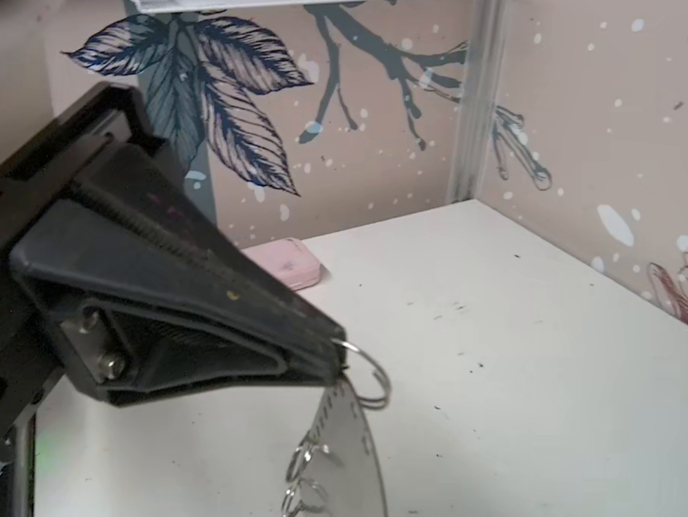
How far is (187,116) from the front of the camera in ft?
2.284

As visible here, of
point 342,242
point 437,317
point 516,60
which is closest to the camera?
point 437,317

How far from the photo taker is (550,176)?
82.0cm

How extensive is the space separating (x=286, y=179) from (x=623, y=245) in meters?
0.481

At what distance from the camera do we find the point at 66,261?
11.5 centimetres

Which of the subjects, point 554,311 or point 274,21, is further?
point 274,21

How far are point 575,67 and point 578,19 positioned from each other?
5.7cm

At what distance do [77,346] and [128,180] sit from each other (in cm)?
4.4

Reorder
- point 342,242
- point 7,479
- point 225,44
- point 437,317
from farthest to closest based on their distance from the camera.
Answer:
1. point 342,242
2. point 225,44
3. point 437,317
4. point 7,479

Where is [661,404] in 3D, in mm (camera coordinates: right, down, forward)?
(304, 133, 533)

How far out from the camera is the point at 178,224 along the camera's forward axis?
0.421ft

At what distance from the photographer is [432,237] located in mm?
801

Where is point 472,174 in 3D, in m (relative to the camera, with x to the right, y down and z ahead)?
(0.223, -0.139, 0.951)

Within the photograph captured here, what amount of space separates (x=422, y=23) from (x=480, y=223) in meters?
0.302

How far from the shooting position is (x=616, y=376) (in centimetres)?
56.3

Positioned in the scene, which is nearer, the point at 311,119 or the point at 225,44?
the point at 225,44

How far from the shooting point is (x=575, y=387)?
548mm

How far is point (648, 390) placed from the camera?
54.8 centimetres

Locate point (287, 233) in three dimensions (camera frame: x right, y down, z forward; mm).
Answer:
(-97, -39, 849)

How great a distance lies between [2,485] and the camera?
0.397 m

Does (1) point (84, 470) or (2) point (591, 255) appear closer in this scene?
(1) point (84, 470)

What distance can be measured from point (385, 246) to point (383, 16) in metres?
0.317

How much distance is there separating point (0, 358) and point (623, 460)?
1.652ft
